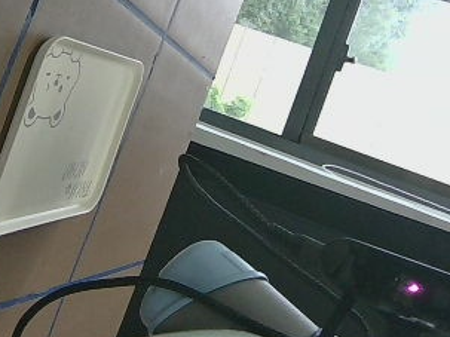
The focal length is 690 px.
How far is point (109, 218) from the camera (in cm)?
109.6
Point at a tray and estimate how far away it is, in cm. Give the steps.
Pixel: (67, 128)
Endpoints: (32, 226), (96, 47)
Size in pixels = √((96 - 32)² + (226 - 47)²) = 190 px
Actual size ≈ 22.4 cm
Depth = focal length × actual size / size in pixels = 690 × 22.4 / 190 = 81.3 cm
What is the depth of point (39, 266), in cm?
88.9
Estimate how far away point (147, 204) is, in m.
1.27
